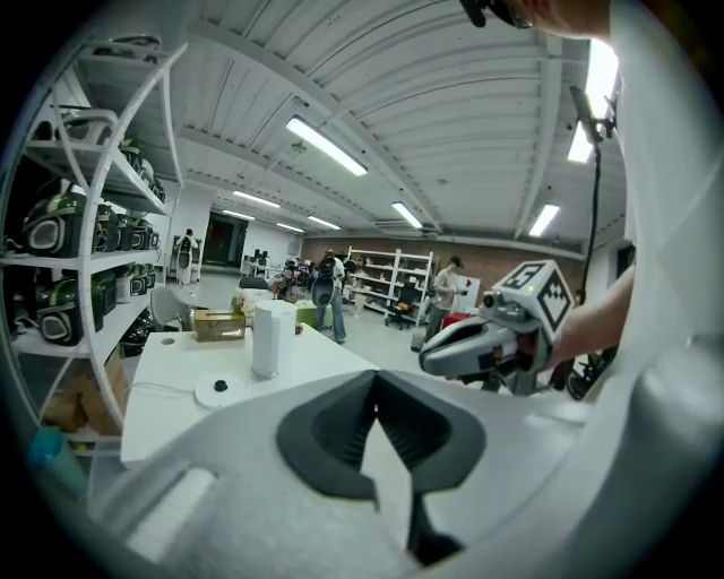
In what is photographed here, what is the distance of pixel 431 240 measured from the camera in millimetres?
4741

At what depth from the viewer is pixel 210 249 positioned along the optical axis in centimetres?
432.2

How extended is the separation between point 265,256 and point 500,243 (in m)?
6.72

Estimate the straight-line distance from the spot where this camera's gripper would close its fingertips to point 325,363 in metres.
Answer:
0.62

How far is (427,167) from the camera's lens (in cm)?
225.8

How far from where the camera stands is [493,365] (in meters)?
0.15

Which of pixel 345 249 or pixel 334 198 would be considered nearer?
pixel 334 198

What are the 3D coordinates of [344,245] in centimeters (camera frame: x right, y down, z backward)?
(-88.3, -150.7, -601.6)

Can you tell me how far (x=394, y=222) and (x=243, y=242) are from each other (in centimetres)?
474.7

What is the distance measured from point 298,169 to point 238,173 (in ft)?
5.56

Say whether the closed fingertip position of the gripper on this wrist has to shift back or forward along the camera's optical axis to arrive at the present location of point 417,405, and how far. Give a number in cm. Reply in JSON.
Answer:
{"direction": "back", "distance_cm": 3.9}

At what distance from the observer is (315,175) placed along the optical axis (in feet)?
10.02

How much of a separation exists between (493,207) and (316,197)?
4.16 m

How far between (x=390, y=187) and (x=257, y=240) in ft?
14.59

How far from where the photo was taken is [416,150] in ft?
6.36

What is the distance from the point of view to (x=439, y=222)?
13.381 ft

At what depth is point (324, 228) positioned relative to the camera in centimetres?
626.7

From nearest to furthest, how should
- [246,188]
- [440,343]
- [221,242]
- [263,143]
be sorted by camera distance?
[440,343] < [263,143] < [246,188] < [221,242]

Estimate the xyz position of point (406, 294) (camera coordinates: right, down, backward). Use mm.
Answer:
(984, 182, -4396)

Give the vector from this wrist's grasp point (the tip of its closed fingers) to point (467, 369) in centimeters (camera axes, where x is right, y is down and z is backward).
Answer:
(9.6, 3.3, -4.6)

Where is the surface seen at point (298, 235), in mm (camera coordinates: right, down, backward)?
(-2489, -1827, -5611)

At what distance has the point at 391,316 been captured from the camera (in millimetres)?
4588

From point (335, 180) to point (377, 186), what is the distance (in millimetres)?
875

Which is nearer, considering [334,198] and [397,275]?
[334,198]

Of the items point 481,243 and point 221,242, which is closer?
point 481,243

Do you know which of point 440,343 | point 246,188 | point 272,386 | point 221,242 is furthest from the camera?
point 221,242

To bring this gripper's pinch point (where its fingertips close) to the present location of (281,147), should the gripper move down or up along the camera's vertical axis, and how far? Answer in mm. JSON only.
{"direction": "up", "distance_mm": 2352}
